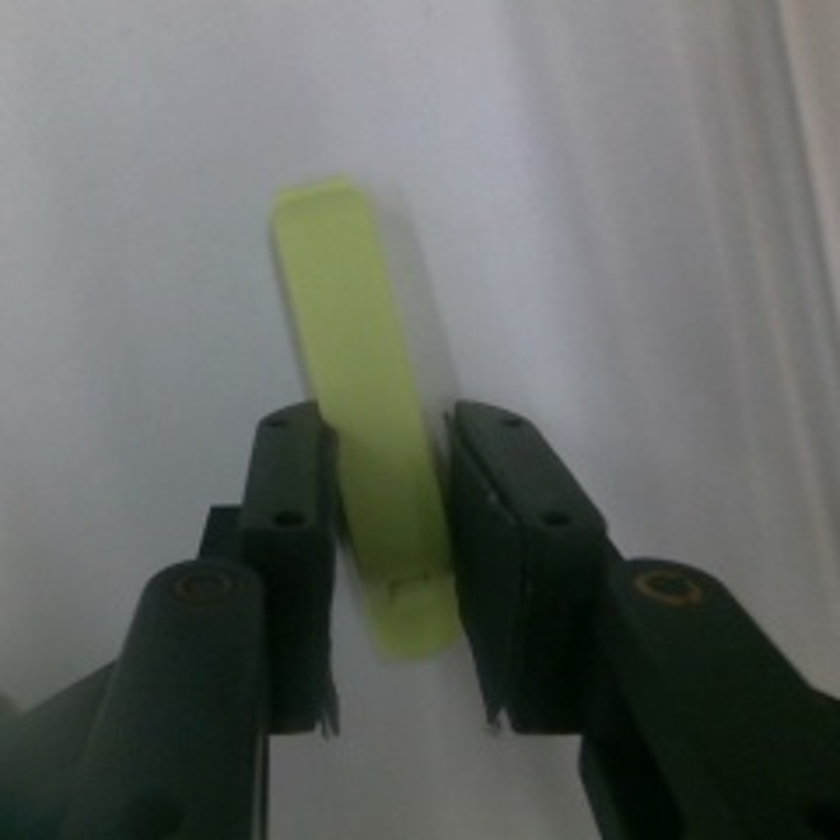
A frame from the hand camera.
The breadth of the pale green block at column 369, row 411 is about 1.1 centimeters.
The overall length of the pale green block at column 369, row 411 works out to 6.5 centimeters.
